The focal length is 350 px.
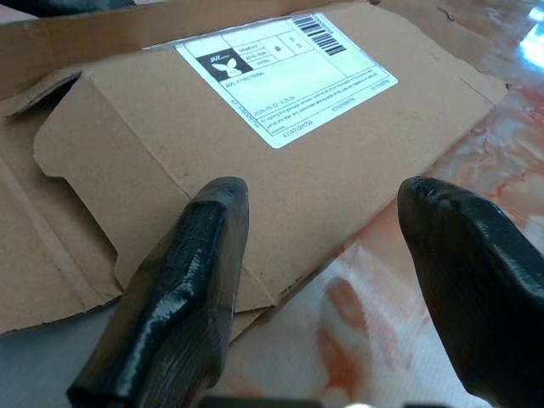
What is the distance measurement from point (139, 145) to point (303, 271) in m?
0.069

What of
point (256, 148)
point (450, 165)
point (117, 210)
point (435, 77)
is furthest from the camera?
point (435, 77)

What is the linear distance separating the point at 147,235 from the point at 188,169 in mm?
26

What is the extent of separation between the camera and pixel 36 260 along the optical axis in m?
0.095

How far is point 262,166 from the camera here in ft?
0.411

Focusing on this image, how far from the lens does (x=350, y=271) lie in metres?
0.120

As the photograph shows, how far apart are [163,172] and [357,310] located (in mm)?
78

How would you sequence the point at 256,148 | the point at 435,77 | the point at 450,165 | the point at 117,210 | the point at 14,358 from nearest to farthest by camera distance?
1. the point at 14,358
2. the point at 117,210
3. the point at 256,148
4. the point at 450,165
5. the point at 435,77

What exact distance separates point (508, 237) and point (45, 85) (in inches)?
5.70

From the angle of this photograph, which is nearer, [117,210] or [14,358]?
[14,358]

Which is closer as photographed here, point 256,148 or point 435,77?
point 256,148

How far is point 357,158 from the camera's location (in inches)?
5.59

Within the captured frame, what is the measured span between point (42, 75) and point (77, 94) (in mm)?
17

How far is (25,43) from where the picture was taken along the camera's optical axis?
0.115 metres

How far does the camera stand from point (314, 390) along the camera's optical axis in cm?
9.6

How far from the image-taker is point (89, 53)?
0.130m

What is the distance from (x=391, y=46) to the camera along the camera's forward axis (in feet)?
0.671

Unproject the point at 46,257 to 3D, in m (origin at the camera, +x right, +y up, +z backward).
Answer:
(-0.063, -0.015, -0.096)

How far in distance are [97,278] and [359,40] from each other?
7.16 inches

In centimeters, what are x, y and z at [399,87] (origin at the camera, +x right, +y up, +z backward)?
(6.9, 6.0, -18.2)

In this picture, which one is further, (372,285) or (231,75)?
(231,75)

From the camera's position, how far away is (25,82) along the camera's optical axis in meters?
0.122

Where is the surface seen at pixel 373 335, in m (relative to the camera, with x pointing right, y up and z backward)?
(0.033, -0.042, -0.109)
